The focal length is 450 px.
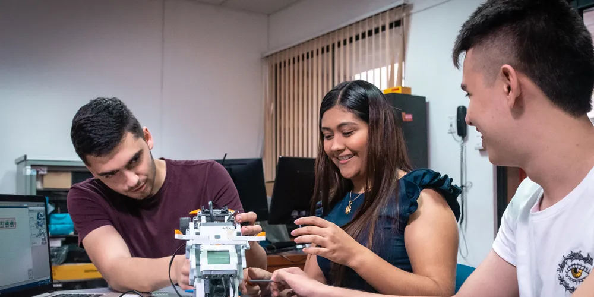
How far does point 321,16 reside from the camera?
5180 millimetres

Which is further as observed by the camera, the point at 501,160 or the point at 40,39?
the point at 40,39

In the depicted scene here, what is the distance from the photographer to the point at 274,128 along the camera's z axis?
19.0 ft

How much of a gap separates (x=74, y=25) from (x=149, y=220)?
3.81 meters

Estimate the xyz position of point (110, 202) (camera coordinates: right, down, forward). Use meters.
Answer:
(-0.77, 0.22, 1.87)

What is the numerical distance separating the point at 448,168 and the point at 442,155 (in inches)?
4.6

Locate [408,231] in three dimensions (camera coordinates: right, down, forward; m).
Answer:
(0.35, 0.26, 1.42)

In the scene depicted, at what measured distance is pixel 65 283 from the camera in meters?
3.62

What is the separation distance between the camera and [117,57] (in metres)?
5.06

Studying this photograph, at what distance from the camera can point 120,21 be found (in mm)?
5105

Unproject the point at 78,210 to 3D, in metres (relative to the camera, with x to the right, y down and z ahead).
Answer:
(-0.86, 0.24, 1.78)

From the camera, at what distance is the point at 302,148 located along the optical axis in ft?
17.6

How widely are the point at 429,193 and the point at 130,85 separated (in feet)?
14.5

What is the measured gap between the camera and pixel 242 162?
2.64 m

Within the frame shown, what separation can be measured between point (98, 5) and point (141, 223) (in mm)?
3923

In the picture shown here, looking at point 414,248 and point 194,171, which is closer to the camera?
point 414,248

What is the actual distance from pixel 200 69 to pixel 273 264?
3.63 metres

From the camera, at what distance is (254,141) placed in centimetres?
592

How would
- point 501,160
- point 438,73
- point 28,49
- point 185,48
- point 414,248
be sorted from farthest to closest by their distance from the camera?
point 185,48 → point 28,49 → point 438,73 → point 414,248 → point 501,160

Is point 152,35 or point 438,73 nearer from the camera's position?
point 438,73

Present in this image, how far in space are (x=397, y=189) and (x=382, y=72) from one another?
118 inches

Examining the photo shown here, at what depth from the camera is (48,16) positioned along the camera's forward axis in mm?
4723

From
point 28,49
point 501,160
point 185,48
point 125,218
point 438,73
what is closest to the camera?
point 501,160
